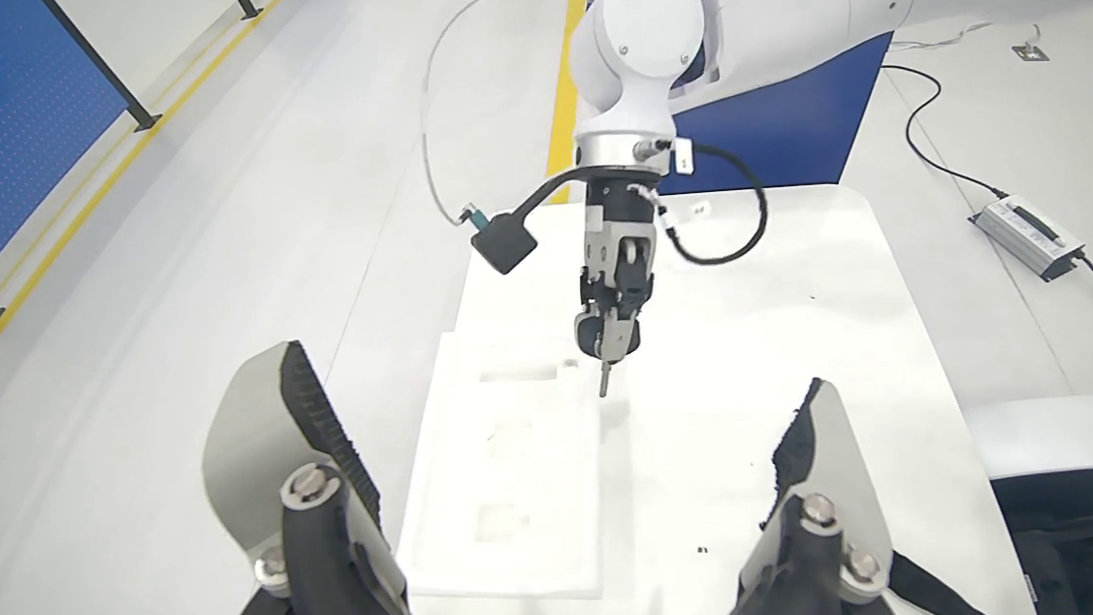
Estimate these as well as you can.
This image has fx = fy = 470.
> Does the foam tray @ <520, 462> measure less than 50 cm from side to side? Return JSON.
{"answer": true}
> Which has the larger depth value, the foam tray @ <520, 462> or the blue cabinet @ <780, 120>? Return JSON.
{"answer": "blue cabinet"}
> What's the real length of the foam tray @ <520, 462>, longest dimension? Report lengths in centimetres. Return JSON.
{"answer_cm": 27.9}
